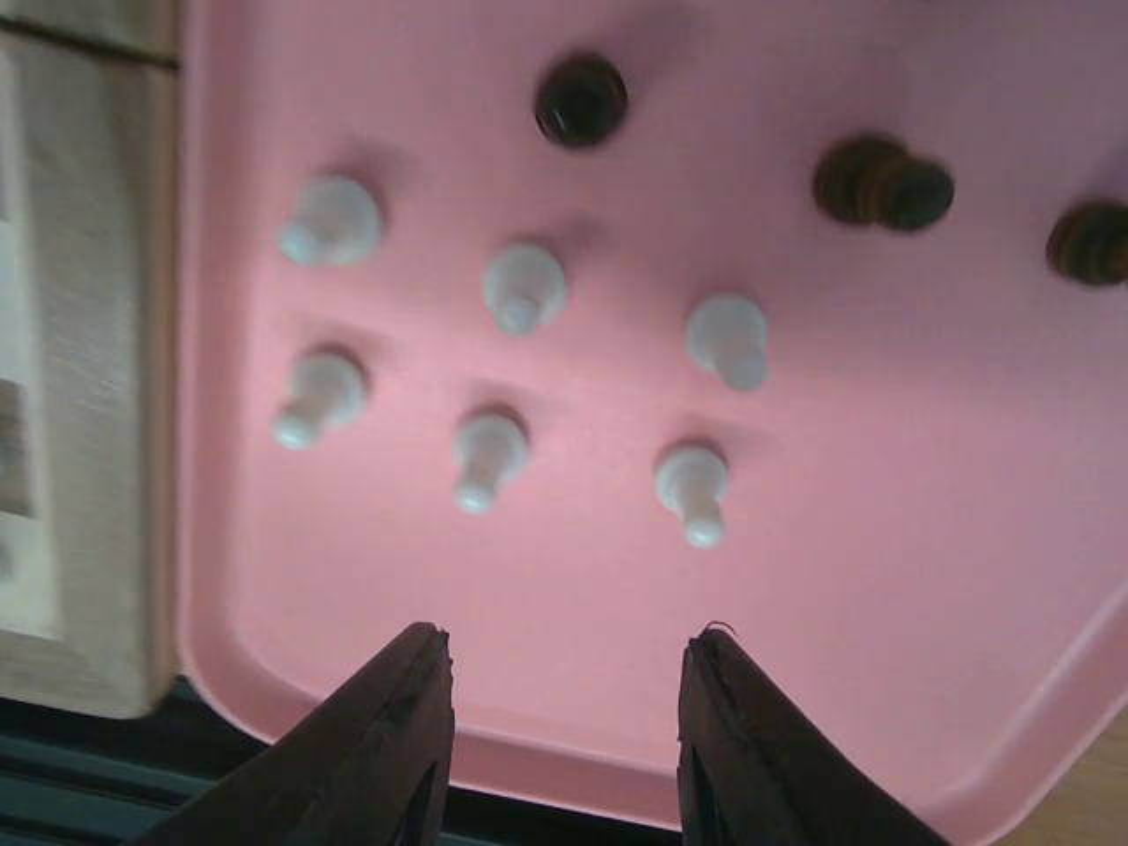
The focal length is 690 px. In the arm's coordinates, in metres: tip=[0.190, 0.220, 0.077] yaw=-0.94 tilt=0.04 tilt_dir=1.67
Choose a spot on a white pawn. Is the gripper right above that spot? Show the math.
White pawn: pixel (326, 397)
Spot straight below the gripper: (583, 460)
Offset right in the image ≈ -0.051 m
Offset up in the image ≈ 0.019 m
Image right, in the arm's axes = (cos(yaw), sin(yaw)) = (cos(-0.94), sin(-0.94)) = (0.590, -0.808)
Image up, in the arm's axes = (-sin(yaw), cos(yaw)) = (0.808, 0.590)
Move = offset right · image right + offset up · image up = -0.051 · (0.590, -0.808) + 0.019 · (0.808, 0.590) = (-0.015, 0.052) m
Goal = tip + move = (0.190, 0.220) + (-0.015, 0.052) = (0.175, 0.272) m
Length of the move = √((-0.015)² + 0.052²) = 0.054 m
Lined up (within 0.02 m)? 0.054 ≥ 0.02, so no
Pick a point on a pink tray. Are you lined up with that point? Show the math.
Pink tray: pixel (919, 568)
Spot straight below the gripper: (583, 460)
Offset right in the image ≈ 0.078 m
Offset up in the image ≈ -0.027 m
Image right, in the arm's axes = (cos(yaw), sin(yaw)) = (cos(-0.94), sin(-0.94)) = (0.590, -0.808)
Image up, in the arm's axes = (-sin(yaw), cos(yaw)) = (0.808, 0.590)
Move = offset right · image right + offset up · image up = 0.078 · (0.590, -0.808) + (-0.027) · (0.808, 0.590) = (0.024, -0.079) m
Goal = tip + move = (0.190, 0.220) + (0.024, -0.079) = (0.214, 0.141) m
Length of the move = √(0.024² + (-0.079)²) = 0.083 m
Lined up (within 0.02 m)? 0.083 ≥ 0.02, so no
